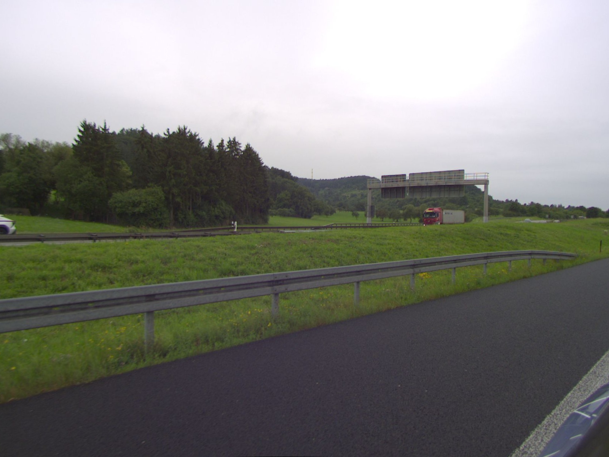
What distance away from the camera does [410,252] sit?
50.5 ft

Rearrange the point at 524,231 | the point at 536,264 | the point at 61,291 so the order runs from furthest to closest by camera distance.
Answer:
the point at 524,231, the point at 536,264, the point at 61,291

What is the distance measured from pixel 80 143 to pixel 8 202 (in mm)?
15301

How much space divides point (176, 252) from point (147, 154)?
64983 mm

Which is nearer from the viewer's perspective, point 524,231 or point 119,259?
point 119,259

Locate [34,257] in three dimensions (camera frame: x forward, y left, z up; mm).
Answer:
(8235, 6117, -631)

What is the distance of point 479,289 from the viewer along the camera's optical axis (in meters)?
9.20

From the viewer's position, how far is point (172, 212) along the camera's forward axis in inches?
2612

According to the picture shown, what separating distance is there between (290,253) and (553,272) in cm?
876

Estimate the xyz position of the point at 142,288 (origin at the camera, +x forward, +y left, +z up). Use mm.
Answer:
(7630, 3350, -1192)

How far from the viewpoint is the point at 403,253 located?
15.2 meters

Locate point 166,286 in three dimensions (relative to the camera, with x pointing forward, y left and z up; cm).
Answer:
(787, 292, -120)

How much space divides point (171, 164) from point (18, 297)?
56.8 m

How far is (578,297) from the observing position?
8389 mm

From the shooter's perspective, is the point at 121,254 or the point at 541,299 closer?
the point at 541,299

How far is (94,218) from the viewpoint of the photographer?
206ft

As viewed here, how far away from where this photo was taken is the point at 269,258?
11056 mm

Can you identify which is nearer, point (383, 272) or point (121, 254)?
point (383, 272)

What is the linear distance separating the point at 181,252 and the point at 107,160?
2347 inches

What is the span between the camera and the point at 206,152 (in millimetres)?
73767

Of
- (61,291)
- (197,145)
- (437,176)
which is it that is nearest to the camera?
(61,291)

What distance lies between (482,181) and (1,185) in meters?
74.6

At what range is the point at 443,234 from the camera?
21.7 meters
